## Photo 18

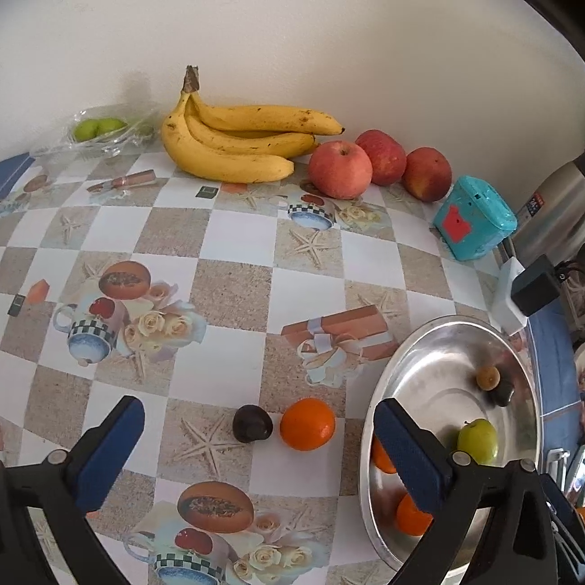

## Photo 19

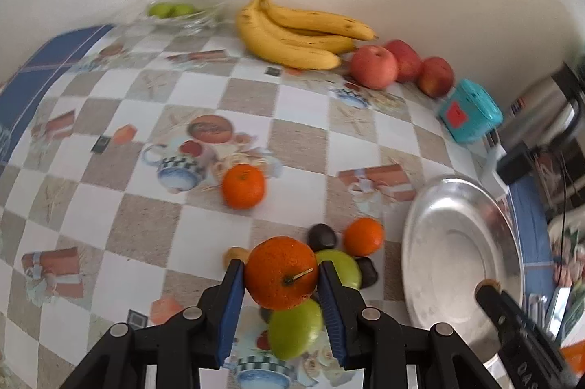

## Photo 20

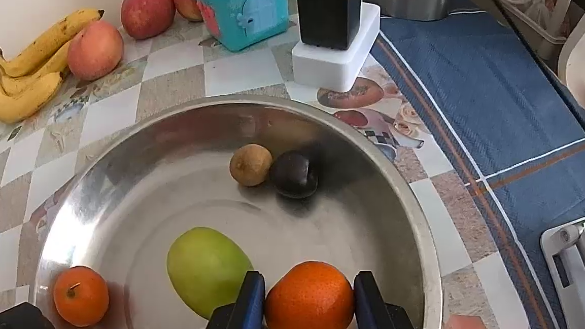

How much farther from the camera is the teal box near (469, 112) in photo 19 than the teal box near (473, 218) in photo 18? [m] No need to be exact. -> 0.06 m
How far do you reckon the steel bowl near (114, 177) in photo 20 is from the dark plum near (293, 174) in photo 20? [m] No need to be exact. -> 0.13 m
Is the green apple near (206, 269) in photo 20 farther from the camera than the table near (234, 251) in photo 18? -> No
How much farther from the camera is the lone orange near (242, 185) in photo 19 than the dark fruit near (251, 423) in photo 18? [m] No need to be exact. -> 0.03 m
